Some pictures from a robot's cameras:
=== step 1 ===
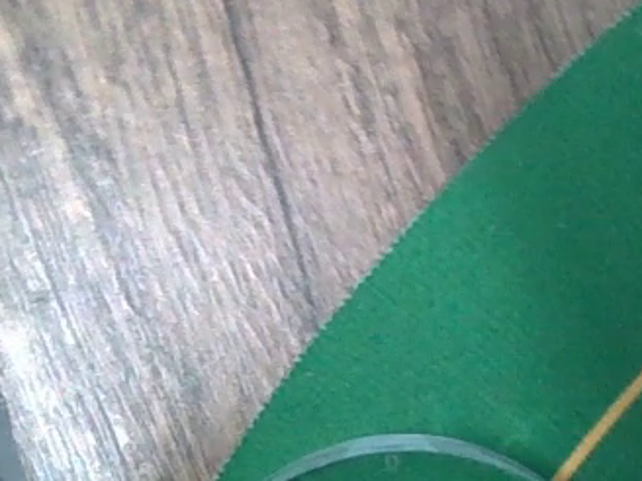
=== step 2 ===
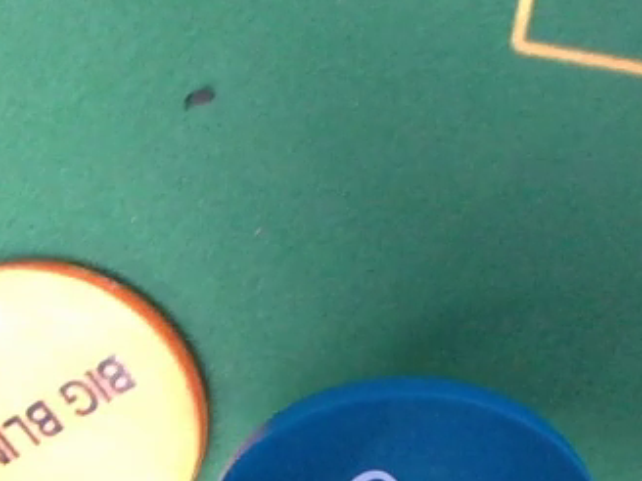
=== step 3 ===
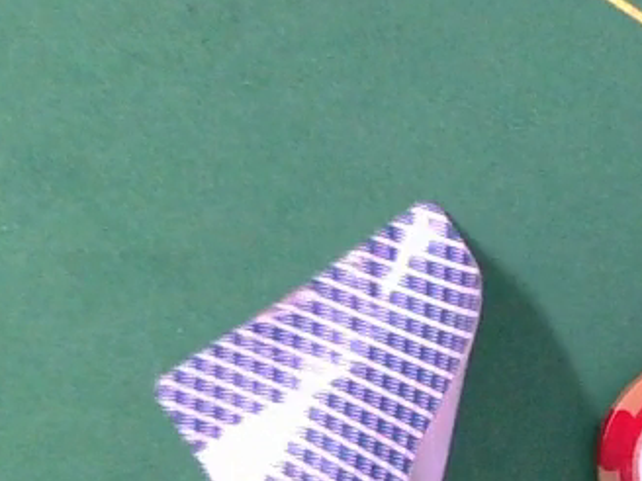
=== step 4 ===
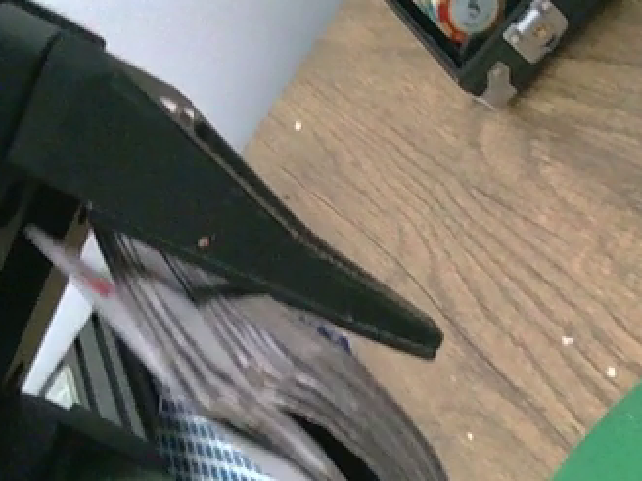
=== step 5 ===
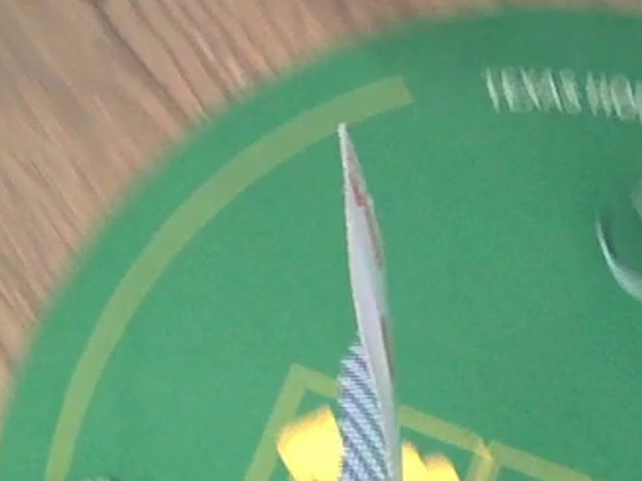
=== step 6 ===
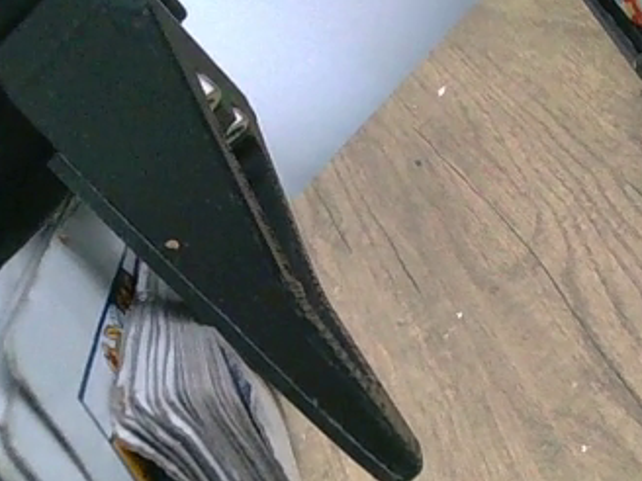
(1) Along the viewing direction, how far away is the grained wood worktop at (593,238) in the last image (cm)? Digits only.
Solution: 36.0
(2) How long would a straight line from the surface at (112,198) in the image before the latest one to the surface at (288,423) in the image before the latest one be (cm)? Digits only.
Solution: 14.7
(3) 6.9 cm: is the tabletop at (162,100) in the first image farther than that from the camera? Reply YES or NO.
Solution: YES.
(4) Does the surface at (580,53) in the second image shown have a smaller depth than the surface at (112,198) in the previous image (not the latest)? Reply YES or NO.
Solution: YES.
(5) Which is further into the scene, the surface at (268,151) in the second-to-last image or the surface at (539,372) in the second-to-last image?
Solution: surface at (268,151) in the second-to-last image
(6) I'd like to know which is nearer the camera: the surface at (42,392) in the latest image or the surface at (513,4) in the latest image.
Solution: surface at (42,392) in the latest image
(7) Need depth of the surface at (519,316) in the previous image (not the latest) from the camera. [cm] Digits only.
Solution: 31.9
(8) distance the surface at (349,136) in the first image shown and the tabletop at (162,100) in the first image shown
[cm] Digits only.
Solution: 2.5
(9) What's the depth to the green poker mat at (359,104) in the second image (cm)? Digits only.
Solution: 10.7
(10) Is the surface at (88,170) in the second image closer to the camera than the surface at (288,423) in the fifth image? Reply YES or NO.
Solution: YES.
